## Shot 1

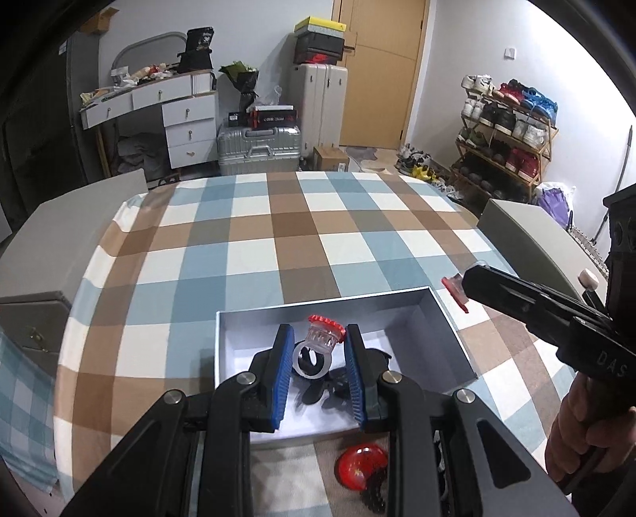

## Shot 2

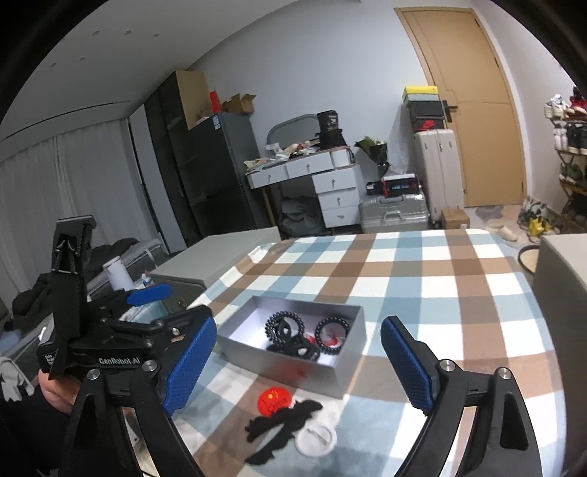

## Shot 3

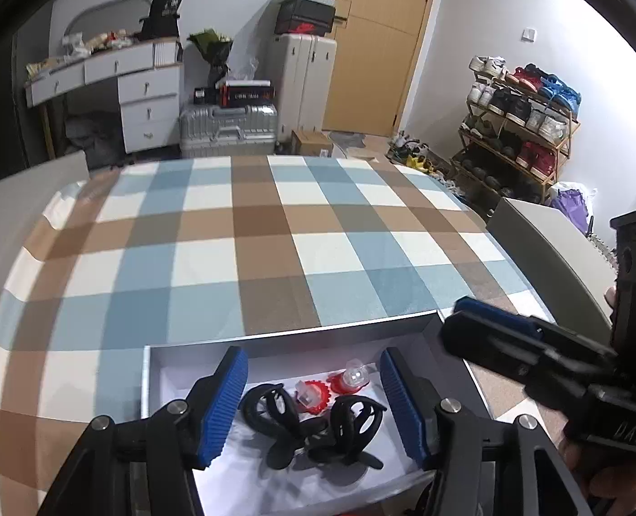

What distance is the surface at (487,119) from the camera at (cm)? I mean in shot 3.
From where the picture was taken, the surface at (487,119) is about 133.0 centimeters away.
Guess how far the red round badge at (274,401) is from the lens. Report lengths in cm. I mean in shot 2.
From the lens, the red round badge at (274,401) is about 22.5 centimeters away.
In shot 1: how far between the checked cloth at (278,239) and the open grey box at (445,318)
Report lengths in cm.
The actual distance between the checked cloth at (278,239) and the open grey box at (445,318) is close to 23.7 centimeters.
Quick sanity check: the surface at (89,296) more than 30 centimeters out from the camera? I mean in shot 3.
no
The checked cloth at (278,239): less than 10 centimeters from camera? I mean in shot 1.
no
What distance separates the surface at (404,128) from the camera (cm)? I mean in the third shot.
The estimated depth of the surface at (404,128) from the camera is 225.2 centimeters.
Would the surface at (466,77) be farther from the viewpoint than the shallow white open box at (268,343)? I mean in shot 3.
yes
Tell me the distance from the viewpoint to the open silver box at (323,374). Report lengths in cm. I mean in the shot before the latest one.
Measured from the camera, the open silver box at (323,374) is 20.0 centimeters away.
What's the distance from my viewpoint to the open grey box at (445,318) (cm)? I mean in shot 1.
Looking through the camera, the open grey box at (445,318) is about 18.3 centimeters away.
